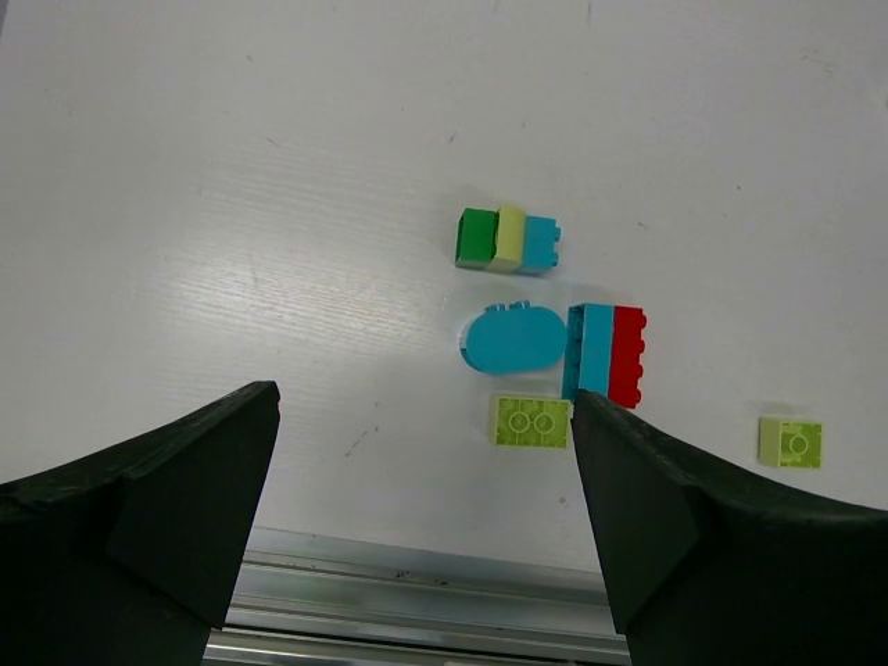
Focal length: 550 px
Operator: Relative to the hand, does the small lime brick at <787, 443> fall on the left or right?
Robot: Right.
Operator: Ignoring left-right and up-down, how far ahead of the fingers along the tool axis is the small lime brick at <787, 443> (inches)? A rough figure will do.
Robot: About 4 inches.
